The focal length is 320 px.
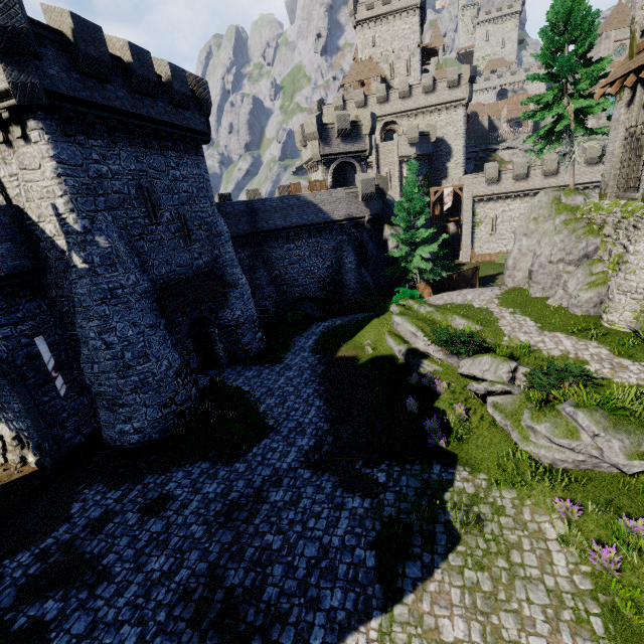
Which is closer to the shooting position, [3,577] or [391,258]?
[3,577]

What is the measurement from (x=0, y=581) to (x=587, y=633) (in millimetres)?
15687

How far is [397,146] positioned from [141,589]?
47.6 meters

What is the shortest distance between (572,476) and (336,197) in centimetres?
2498

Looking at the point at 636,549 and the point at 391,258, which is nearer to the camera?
the point at 636,549

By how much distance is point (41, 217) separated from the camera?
42.8ft

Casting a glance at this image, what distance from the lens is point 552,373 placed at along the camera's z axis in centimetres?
1174

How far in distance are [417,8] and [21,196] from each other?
205 feet

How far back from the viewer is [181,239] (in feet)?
59.3

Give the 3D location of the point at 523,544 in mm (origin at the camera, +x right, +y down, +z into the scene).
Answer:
(5311, 5867, 8477)

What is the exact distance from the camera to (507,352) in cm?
1459

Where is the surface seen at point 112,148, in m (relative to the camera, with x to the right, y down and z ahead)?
(-9.18, -7.60, 14.09)

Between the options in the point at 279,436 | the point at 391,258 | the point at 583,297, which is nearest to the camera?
the point at 279,436

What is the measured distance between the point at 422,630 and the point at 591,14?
3024cm

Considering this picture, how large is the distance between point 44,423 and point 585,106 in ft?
112

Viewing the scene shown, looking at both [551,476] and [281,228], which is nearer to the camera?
[551,476]

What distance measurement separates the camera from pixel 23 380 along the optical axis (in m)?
13.4

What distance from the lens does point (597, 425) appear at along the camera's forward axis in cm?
904

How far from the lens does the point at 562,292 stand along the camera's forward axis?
690 inches

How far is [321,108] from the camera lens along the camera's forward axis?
4662 centimetres

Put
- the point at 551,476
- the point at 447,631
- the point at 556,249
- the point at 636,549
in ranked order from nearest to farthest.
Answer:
the point at 447,631 → the point at 636,549 → the point at 551,476 → the point at 556,249

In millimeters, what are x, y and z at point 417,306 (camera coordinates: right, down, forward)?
(5745, -942, 19453)

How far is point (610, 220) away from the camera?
16531mm
